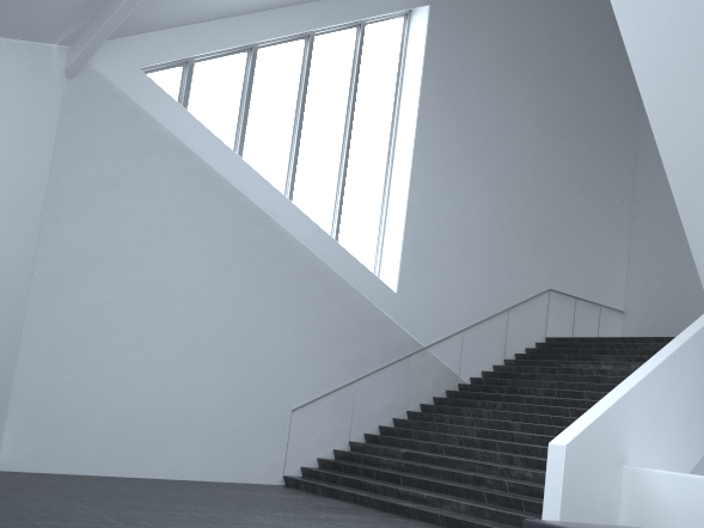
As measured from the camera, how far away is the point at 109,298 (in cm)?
1573

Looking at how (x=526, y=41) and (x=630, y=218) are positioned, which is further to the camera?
(x=630, y=218)

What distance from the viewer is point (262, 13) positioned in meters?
17.9

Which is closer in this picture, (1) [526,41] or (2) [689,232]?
(2) [689,232]

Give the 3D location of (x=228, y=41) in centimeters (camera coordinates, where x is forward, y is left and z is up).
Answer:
(1739, 203, 367)

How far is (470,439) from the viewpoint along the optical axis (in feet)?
57.2

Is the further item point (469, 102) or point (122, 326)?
point (469, 102)

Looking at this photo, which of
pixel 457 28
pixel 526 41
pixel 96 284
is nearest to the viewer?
pixel 96 284

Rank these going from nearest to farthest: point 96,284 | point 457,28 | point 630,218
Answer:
point 96,284, point 457,28, point 630,218

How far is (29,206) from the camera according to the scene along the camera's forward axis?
14.4 metres

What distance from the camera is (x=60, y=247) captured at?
15152 mm

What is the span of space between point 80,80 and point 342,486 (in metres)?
7.51

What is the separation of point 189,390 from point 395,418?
4.86 m

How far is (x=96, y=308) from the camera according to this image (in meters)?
15.6

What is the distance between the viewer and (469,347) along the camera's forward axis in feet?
72.0

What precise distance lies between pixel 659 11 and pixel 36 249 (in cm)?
897

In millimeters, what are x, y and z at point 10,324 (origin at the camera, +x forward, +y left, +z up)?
(14245, 4555, -801)

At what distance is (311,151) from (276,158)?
0.89 m

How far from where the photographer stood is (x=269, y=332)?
18.0 meters

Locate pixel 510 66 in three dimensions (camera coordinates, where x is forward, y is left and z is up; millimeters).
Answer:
(23148, -3498, 4353)

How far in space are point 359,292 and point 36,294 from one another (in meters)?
6.53

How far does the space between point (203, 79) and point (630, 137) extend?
13.2 m

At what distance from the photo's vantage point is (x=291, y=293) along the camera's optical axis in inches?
723
